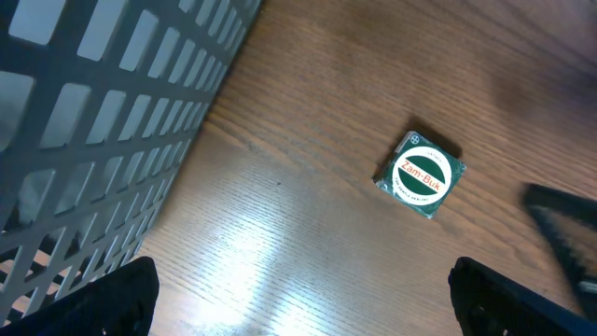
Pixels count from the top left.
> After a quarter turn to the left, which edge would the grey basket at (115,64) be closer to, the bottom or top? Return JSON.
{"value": "bottom"}
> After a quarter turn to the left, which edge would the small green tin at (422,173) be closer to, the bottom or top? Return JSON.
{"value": "top"}
